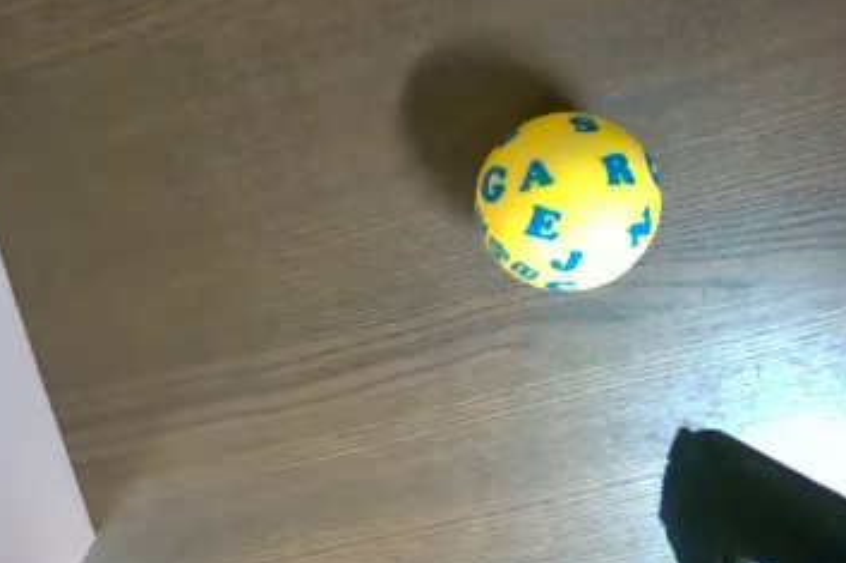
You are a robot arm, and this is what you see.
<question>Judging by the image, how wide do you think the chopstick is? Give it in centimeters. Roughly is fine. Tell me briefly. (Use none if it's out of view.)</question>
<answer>none</answer>
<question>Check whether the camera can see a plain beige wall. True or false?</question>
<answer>False.</answer>
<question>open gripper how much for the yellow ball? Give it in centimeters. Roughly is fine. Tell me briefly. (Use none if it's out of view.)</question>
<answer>roughly 6 centimeters</answer>
